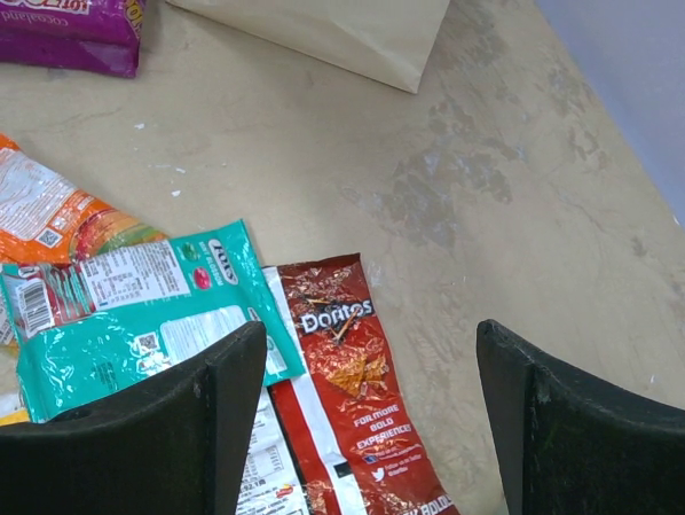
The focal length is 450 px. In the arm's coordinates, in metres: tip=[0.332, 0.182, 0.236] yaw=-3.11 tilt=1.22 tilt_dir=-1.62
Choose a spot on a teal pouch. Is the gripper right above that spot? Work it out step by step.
Teal pouch: pixel (103, 321)
Where the gripper would land: (314, 386)
Offset right in the picture ≈ -0.139 m
Offset up in the picture ≈ 0.032 m
Picture right, in the arm's axes = (cos(yaw), sin(yaw)) = (cos(-3.11), sin(-3.11)) = (-1.000, -0.032)
Picture up, in the arm's axes = (-sin(yaw), cos(yaw)) = (0.032, -1.000)
Move = offset right × picture right + offset up × picture up = -0.139 × (-1.000, -0.032) + 0.032 × (0.032, -1.000) = (0.140, -0.028) m
New position = tip + move = (0.332, 0.182) + (0.140, -0.028) = (0.472, 0.154) m
Length of the move = √(0.140² + (-0.028)²) = 0.143 m
Lined up (within 0.02 m)? 0.143 ≥ 0.02, so no
